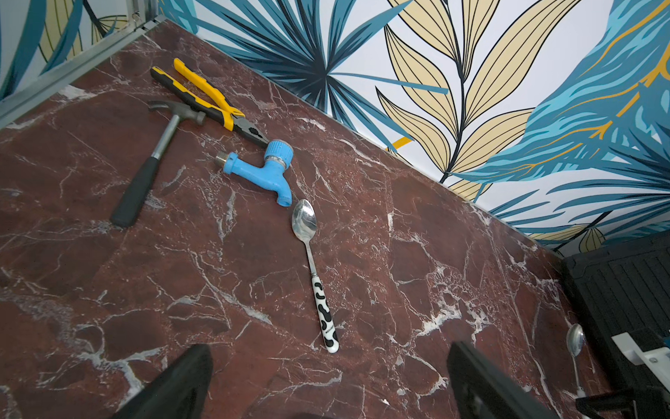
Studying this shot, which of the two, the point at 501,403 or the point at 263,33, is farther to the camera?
the point at 263,33

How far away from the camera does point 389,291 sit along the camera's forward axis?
14.63 inches

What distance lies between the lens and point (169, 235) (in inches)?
10.46

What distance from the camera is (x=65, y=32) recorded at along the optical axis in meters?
0.33

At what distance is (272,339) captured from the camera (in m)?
0.27

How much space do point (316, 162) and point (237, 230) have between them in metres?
0.18

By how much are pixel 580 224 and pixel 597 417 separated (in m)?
0.46

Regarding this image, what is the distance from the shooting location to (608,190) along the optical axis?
57.0cm

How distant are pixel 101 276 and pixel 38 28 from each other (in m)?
0.31

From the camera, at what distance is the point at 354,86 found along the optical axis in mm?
478

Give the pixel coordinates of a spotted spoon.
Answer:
(312, 259)

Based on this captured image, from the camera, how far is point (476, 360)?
0.267 feet

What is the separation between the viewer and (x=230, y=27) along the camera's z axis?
43.1 centimetres

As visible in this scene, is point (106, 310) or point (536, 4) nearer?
point (106, 310)

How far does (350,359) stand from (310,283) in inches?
3.76

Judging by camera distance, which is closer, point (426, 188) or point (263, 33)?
point (263, 33)

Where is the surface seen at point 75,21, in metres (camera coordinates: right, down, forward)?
(-0.356, -0.241, 0.335)

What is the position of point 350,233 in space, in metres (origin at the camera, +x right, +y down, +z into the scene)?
(0.024, 0.035, 0.387)
